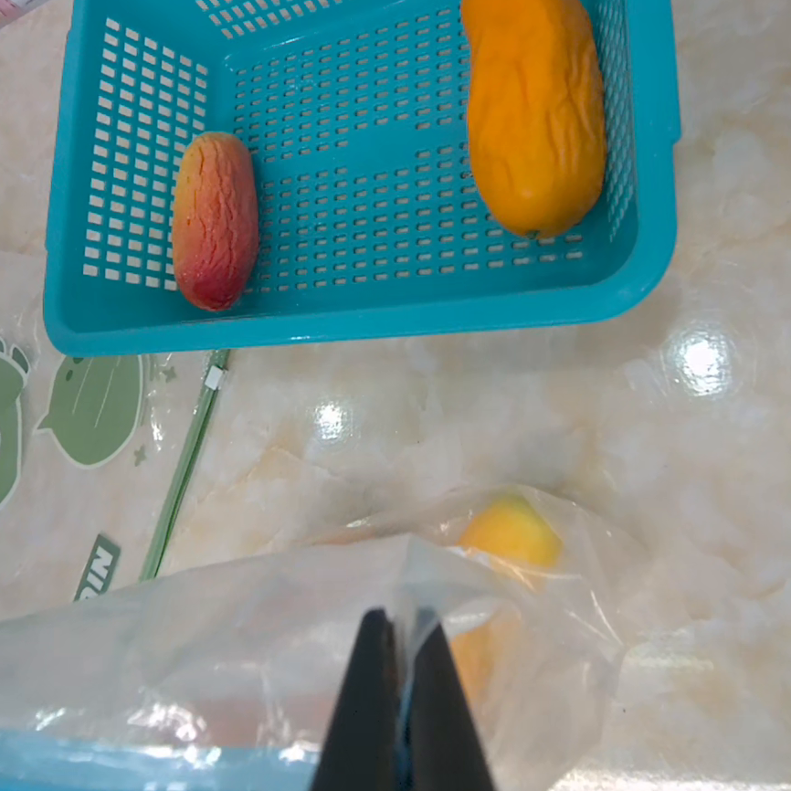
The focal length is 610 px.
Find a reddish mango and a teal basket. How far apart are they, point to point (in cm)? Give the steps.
Reddish mango: at (217, 184), depth ≈ 39.9 cm
Teal basket: at (266, 2), depth ≈ 42.8 cm
Gap in the image plane ≈ 12.6 cm
Depth gap = 42.8 − 39.9 = 2.9 cm
Distance = √(gap in the image plane² + depth gap²) = √(12.6² + 2.9²) = 12.9 cm
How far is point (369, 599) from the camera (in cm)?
24.8
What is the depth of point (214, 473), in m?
0.43
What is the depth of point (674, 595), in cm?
30.0
